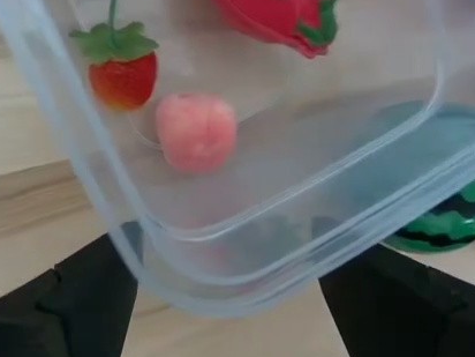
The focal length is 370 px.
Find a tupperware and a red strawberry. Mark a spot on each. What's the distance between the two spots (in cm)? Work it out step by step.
Tupperware: at (378, 123), depth ~ 18.6 cm
Red strawberry: at (119, 51), depth ~ 12.6 cm
Difference across the image ~ 11.8 cm
Depth difference = 18.6 - 12.6 = 6.0 cm
Total distance = sqrt(difference across the image**2 + depth difference**2) = sqrt(11.8**2 + 6.0**2) = 13.2 cm
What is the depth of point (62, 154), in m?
0.14
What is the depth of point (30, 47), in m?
0.13
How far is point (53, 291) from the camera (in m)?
0.07
